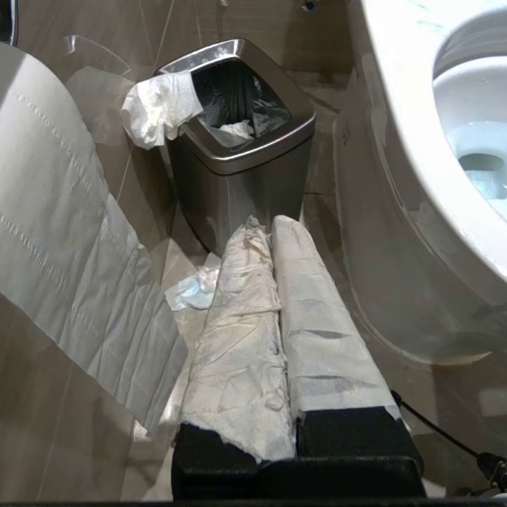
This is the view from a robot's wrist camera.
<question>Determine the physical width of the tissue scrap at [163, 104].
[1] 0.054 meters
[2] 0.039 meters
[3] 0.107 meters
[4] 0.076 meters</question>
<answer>[3] 0.107 meters</answer>
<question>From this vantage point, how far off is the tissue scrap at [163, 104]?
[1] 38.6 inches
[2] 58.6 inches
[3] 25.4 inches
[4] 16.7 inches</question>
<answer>[3] 25.4 inches</answer>
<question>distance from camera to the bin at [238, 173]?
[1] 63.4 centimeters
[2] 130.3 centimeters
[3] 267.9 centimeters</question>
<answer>[1] 63.4 centimeters</answer>
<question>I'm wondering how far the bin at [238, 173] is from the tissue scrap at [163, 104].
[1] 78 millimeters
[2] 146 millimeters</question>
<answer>[2] 146 millimeters</answer>
